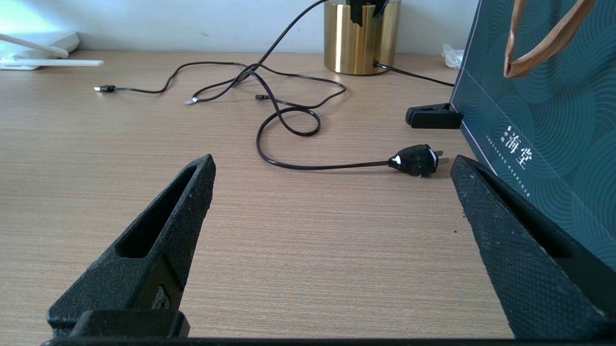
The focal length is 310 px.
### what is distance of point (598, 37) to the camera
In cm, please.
Its depth is about 18.2 centimeters.

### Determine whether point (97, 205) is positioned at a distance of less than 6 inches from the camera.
No.

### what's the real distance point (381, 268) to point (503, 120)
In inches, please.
7.3 inches

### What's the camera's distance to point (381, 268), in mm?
About 223 millimeters from the camera.

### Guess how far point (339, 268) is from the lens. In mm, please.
Close to 223 millimeters.

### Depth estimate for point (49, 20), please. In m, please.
That's 0.584 meters.

